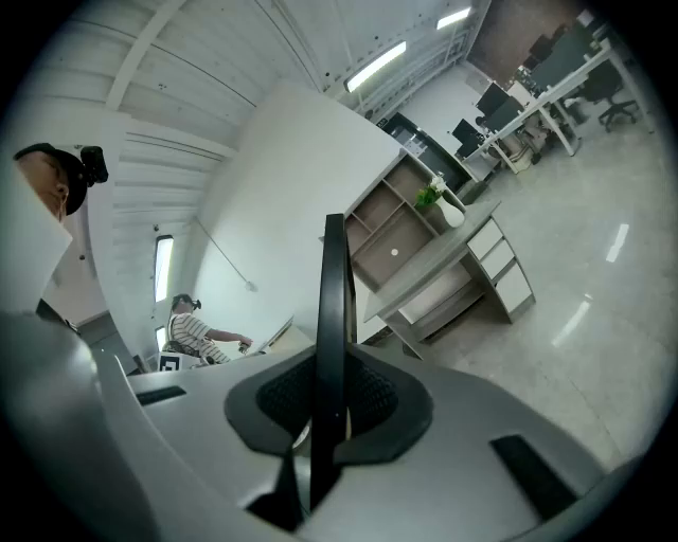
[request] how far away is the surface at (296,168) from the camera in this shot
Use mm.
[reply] That's 1242 mm.
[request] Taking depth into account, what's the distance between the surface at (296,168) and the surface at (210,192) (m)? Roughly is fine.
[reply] Around 1.26 m.
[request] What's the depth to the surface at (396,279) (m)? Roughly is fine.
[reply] Its depth is about 1.05 m.
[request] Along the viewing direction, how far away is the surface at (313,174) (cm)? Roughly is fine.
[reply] Approximately 122 cm.
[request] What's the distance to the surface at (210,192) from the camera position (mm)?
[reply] That's 1568 mm.
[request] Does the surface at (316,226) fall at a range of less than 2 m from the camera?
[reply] Yep.
